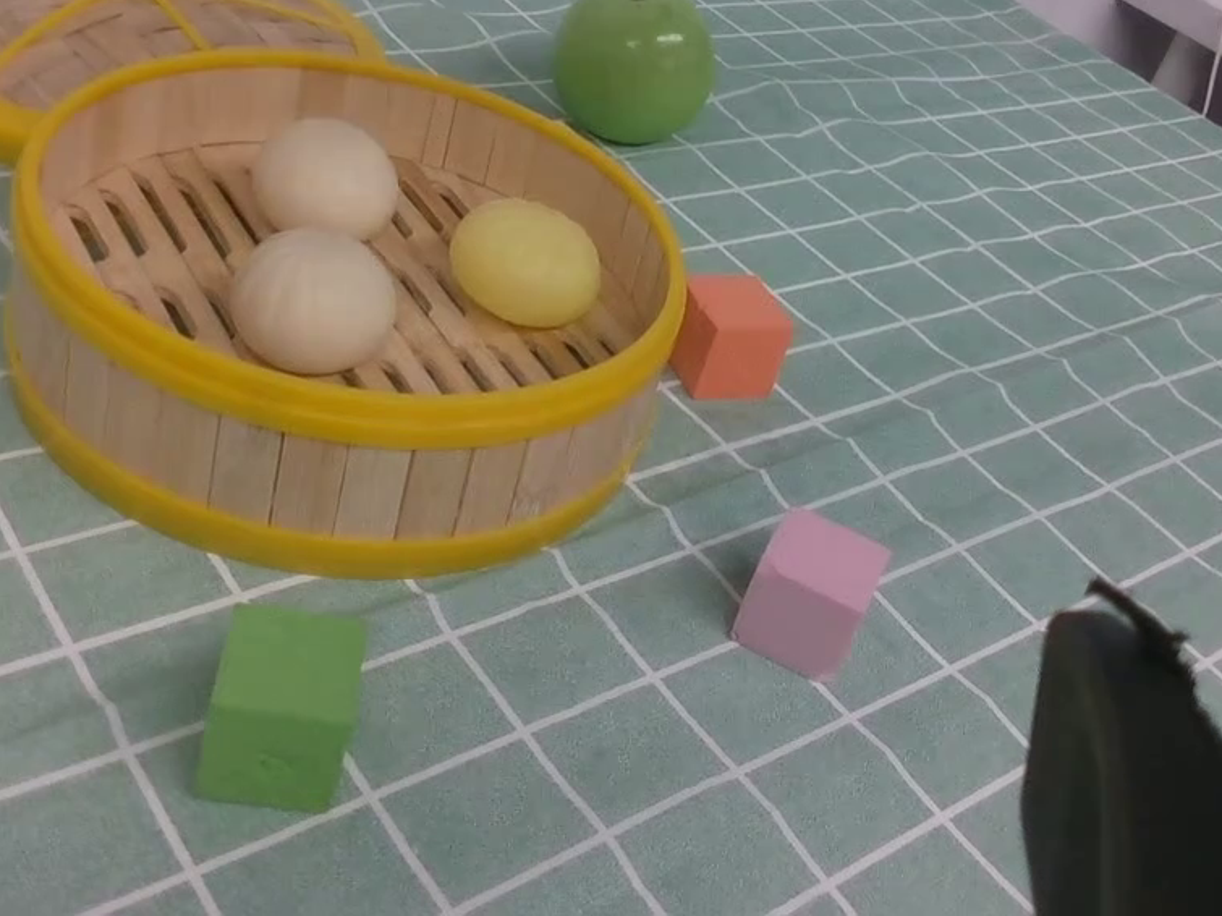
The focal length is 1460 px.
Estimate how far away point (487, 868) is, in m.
0.367
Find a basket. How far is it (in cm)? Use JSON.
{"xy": [311, 419], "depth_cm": 40.2}
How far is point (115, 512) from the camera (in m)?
0.430
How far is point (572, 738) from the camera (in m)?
0.407
